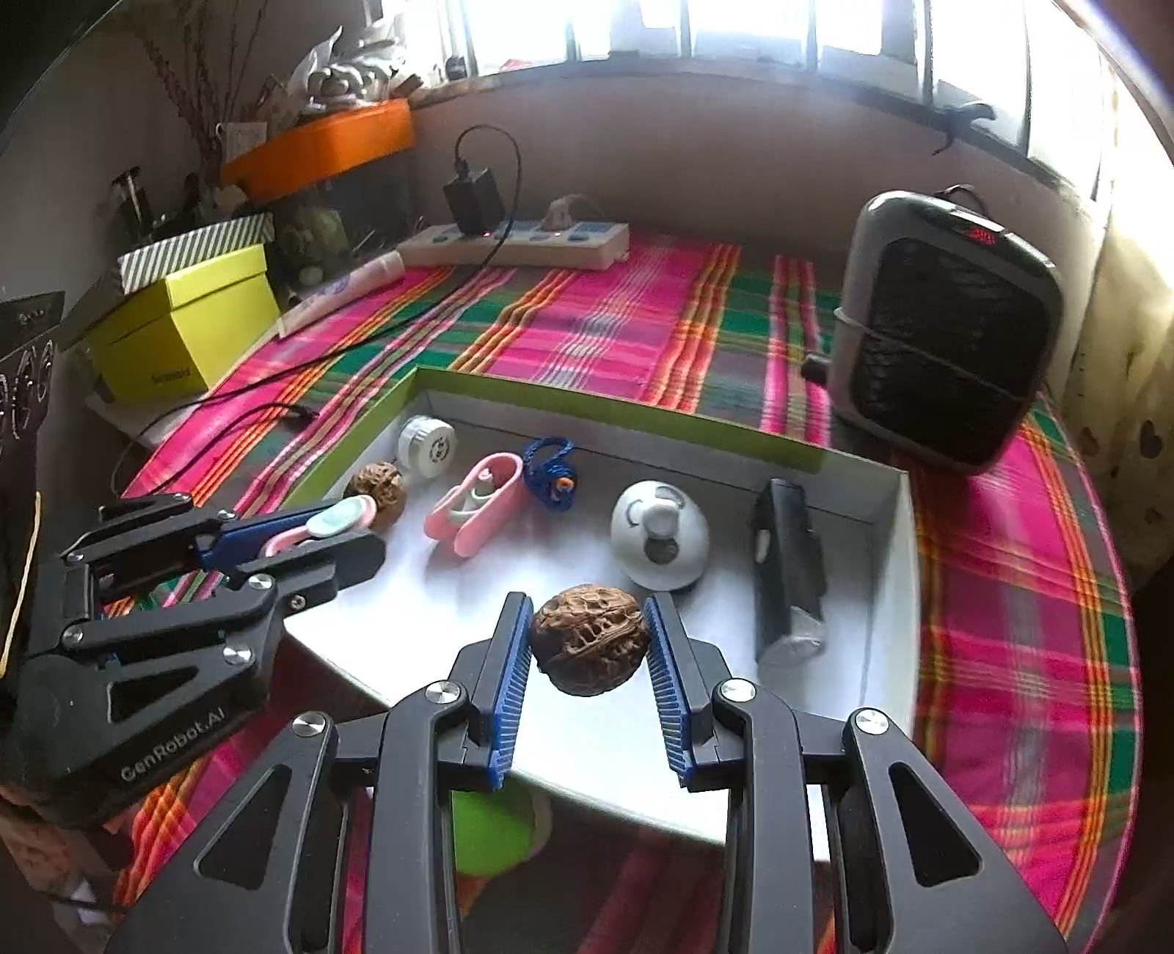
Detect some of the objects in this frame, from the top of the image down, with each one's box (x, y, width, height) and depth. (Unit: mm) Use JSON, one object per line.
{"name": "white power strip", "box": [398, 220, 231, 51], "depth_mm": 356}
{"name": "white tube", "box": [278, 250, 127, 88], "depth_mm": 391}
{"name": "white shallow box", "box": [287, 370, 633, 472], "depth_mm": 163}
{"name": "white round gadget", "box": [397, 415, 59, 64], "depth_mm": 197}
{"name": "blue cord bundle", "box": [522, 437, 56, 74], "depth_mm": 185}
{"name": "white round gadget", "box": [610, 481, 99, 110], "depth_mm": 159}
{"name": "green ball", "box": [451, 778, 85, 100], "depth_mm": 92}

